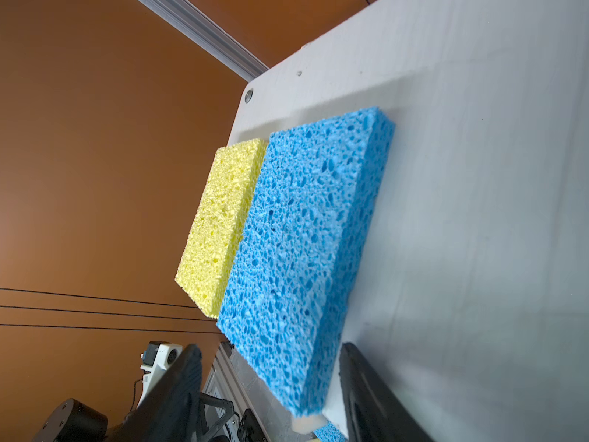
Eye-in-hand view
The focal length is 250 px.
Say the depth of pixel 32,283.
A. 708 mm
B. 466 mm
B. 466 mm
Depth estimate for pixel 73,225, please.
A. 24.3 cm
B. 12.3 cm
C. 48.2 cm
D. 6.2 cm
C. 48.2 cm
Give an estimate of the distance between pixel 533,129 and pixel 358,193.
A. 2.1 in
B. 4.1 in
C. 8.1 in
A. 2.1 in
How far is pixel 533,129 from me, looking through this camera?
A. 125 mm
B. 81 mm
B. 81 mm
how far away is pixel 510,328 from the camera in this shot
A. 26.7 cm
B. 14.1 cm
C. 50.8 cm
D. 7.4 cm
D. 7.4 cm
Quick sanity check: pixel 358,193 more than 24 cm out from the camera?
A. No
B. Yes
A. No
